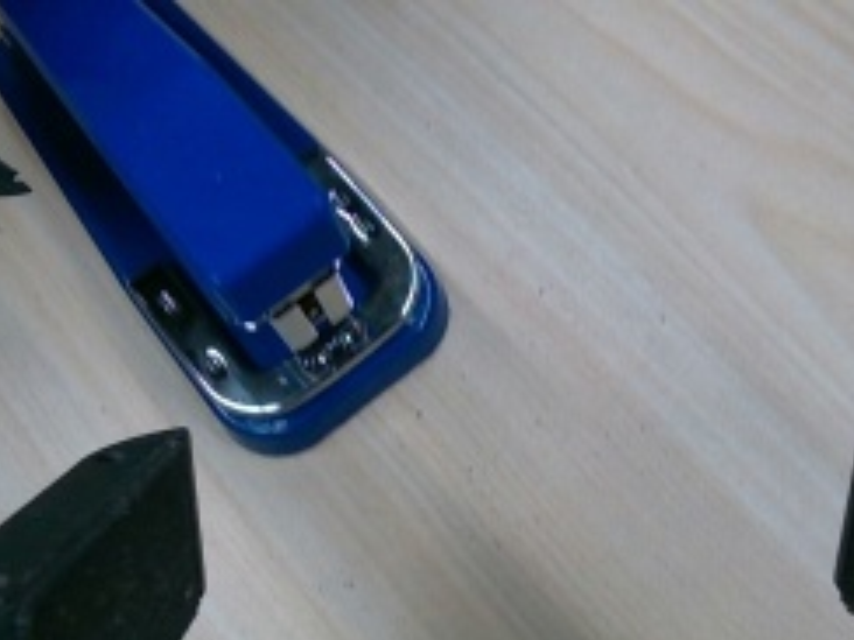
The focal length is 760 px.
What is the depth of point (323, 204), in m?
0.116
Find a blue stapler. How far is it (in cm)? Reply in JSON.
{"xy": [278, 281], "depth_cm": 11.8}
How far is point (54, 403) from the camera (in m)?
0.174
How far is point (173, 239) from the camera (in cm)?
11.8
